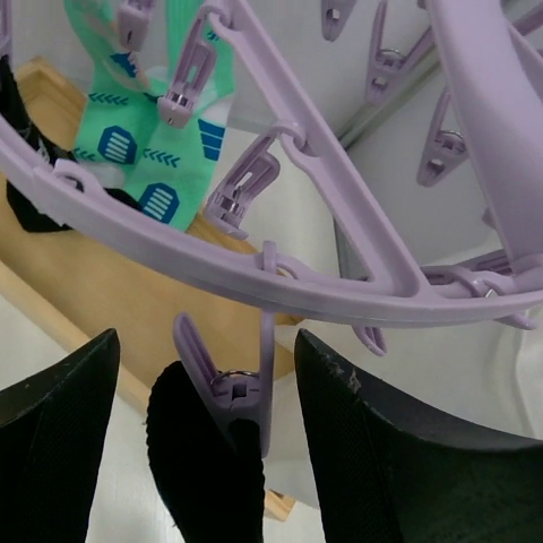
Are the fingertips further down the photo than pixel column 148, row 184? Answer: Yes.
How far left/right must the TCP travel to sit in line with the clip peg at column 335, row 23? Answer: 7.4 cm to the right.
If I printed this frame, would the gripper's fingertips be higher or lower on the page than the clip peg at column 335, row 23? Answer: Lower.
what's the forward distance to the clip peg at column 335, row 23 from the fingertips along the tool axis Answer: Roughly 19.7 cm.
